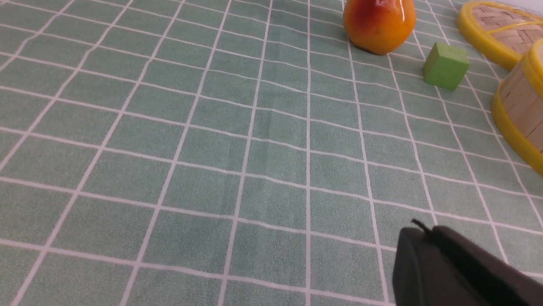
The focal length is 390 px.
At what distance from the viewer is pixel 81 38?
0.351 metres

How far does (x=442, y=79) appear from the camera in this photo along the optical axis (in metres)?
0.430

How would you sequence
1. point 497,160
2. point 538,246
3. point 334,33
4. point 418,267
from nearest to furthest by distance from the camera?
point 418,267 → point 538,246 → point 497,160 → point 334,33

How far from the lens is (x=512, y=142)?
1.262ft

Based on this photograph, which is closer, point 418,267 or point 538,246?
point 418,267

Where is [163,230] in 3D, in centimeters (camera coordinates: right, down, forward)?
(-6.5, 4.6, 23.5)

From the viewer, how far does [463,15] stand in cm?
57.4

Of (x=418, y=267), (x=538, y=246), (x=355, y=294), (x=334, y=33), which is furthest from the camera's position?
(x=334, y=33)

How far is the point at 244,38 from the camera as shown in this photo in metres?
0.416

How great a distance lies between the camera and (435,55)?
425 millimetres

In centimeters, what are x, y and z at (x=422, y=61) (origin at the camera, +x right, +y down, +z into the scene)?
(18.1, -11.0, 47.3)

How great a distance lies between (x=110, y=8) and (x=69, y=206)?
0.244 meters

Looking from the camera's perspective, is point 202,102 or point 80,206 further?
point 202,102

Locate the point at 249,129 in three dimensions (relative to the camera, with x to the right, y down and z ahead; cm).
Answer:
(-1.7, -1.9, 31.6)

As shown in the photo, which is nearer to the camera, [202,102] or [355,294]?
[355,294]

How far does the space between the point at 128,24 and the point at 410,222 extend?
313mm

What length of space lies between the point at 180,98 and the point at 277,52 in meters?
0.133

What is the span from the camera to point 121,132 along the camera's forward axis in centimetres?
28.3

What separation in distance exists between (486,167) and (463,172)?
0.030m

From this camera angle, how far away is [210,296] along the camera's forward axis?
21.3 centimetres

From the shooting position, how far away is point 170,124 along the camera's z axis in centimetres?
30.0

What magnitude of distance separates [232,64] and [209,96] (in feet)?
0.190

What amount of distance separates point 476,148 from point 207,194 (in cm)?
26.1
